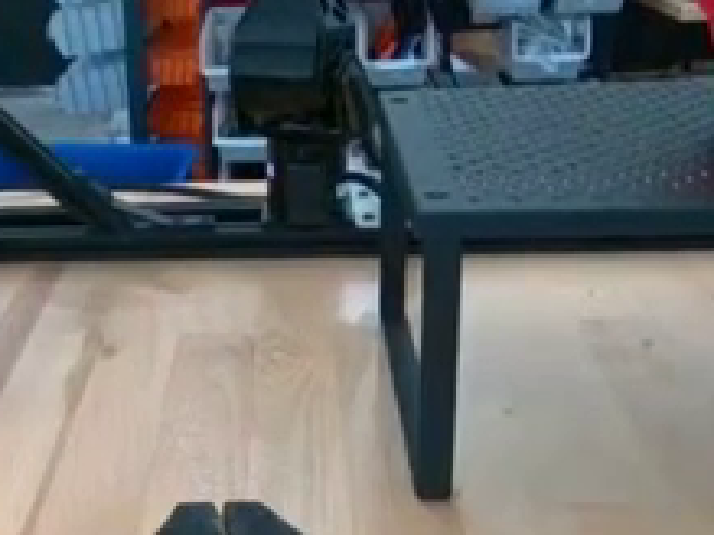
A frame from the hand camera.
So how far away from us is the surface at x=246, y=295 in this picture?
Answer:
70.5 centimetres
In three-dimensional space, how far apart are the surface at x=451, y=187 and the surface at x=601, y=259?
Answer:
33.9 centimetres
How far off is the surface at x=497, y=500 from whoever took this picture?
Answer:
48.7 centimetres
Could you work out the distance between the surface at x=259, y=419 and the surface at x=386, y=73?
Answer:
198.6 centimetres
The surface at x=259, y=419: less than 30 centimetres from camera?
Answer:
No
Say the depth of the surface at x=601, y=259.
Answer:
77.5 centimetres
